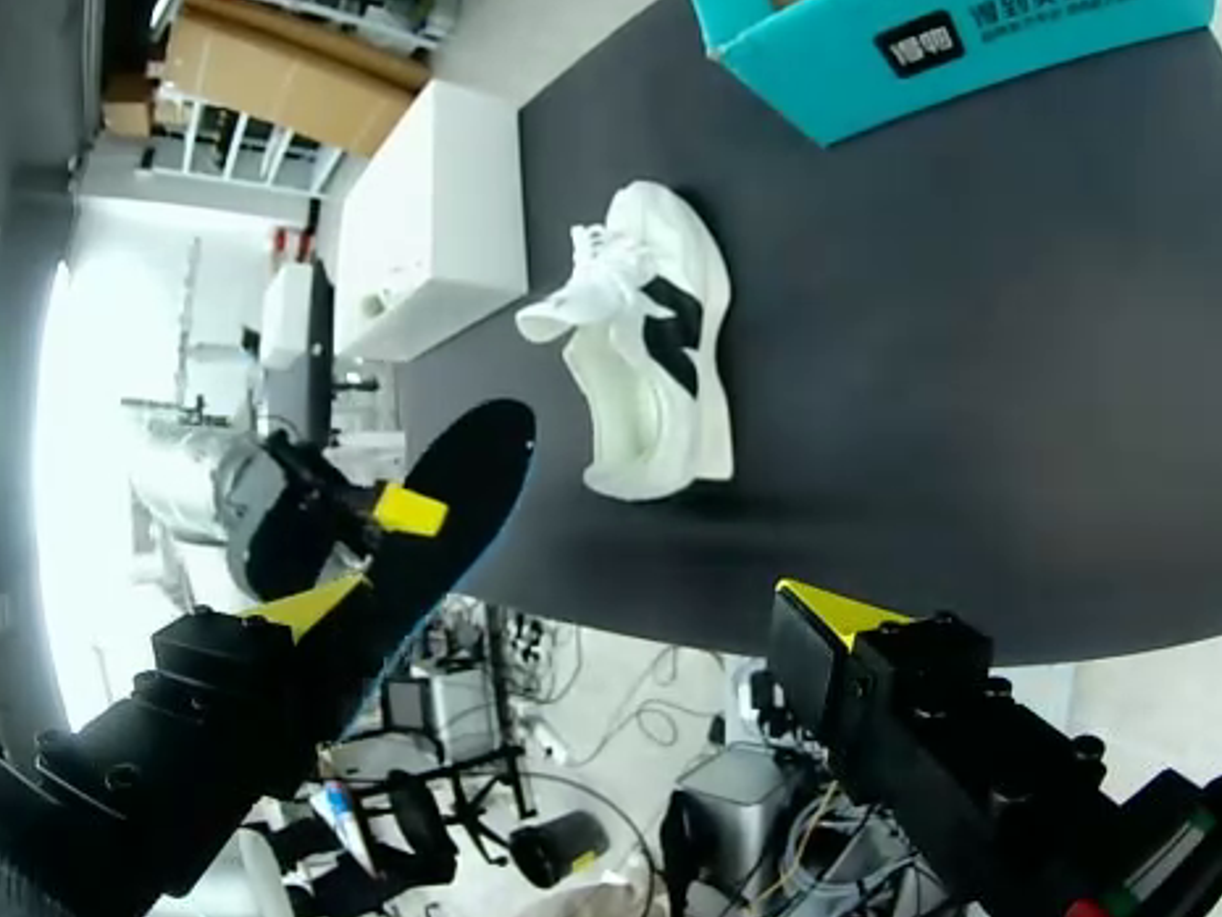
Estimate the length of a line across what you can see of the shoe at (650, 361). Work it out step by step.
Actual span ~ 23.7 cm
Edge pixels: (592, 227), (700, 476)
Span in pixels = sqrt((700 - 592)**2 + (476 - 227)**2) = 271 px
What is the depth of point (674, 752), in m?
1.37
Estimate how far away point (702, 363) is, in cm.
45.4
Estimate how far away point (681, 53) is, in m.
0.52
